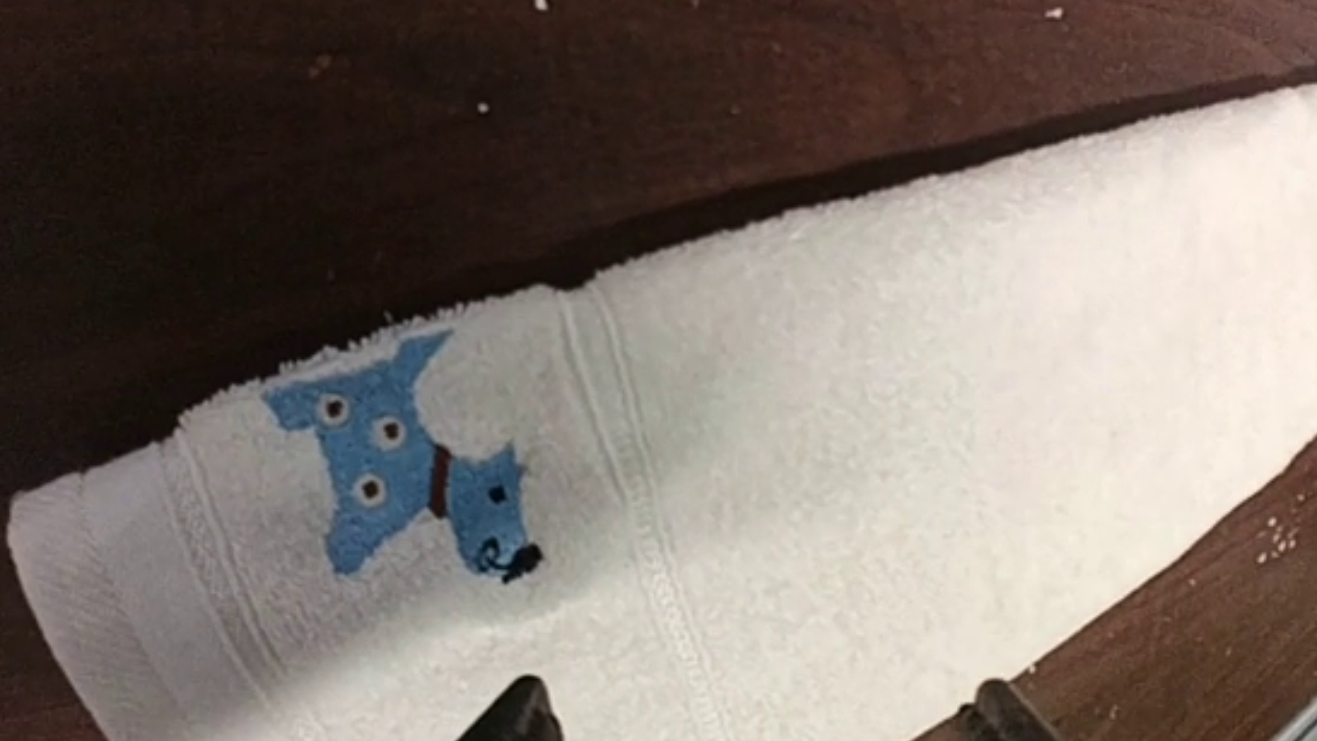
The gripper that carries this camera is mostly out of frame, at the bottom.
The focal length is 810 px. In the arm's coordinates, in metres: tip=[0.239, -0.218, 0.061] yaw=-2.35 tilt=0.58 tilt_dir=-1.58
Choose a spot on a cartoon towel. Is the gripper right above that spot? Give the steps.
Cartoon towel: at (765, 488)
Where the gripper would land: (643, 593)
Gap right in the picture ≈ 0.023 m
Gap up in the picture ≈ 0.017 m
Picture right, in the arm's axes = (cos(yaw), sin(yaw)) = (cos(-2.35), sin(-2.35)) = (-0.703, -0.711)
Picture up, in the arm's axes = (-sin(yaw), cos(yaw)) = (0.711, -0.703)
Move = gap right · picture right + gap up · picture up = 0.023 · (-0.703, -0.711) + 0.017 · (0.711, -0.703) = (-0.004, -0.028) m
Goal = tip + move = (0.239, -0.218) + (-0.004, -0.028) = (0.235, -0.246) m
Length of the move = √((-0.004)² + (-0.028)²) = 0.028 m
Lined up (within 0.02 m)? 0.028 ≥ 0.02, so no
